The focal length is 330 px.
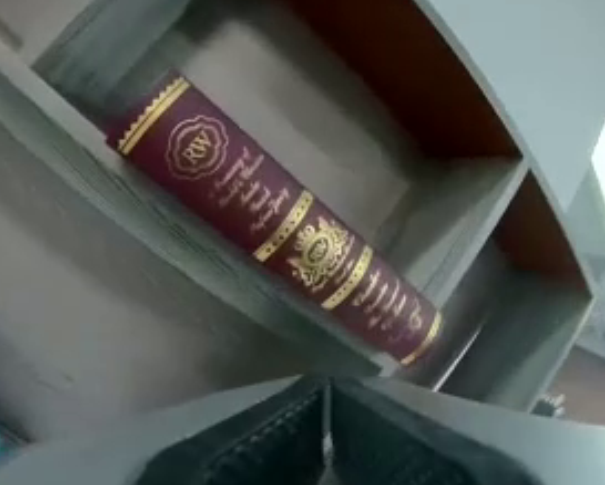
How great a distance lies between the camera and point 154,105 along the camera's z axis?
0.127m

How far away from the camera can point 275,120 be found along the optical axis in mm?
318

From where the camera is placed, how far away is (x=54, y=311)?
0.285m

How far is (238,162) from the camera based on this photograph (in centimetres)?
14.4

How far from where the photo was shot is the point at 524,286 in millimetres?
436

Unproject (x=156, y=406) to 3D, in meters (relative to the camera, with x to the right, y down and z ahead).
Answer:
(-0.158, 0.178, 0.335)

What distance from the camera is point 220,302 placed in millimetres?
330

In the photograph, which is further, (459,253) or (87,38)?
(459,253)

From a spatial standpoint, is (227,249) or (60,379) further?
(60,379)

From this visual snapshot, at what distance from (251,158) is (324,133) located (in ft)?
0.678

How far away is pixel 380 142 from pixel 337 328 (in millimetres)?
227

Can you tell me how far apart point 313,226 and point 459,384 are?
1.343 feet

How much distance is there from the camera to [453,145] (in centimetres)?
31.6

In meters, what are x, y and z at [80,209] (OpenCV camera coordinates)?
(-0.199, -0.027, 0.273)

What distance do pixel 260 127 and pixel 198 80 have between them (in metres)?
0.074

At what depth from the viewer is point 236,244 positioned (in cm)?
16.1

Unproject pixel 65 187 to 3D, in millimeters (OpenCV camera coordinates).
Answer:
(-212, -46, 265)

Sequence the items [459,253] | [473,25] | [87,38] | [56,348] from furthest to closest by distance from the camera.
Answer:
[473,25]
[56,348]
[459,253]
[87,38]

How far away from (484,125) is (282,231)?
0.218m

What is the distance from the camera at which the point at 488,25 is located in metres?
0.385

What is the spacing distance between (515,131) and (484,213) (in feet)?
0.254

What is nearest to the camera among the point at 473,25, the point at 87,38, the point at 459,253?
the point at 87,38

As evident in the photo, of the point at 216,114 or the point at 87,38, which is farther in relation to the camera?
the point at 87,38
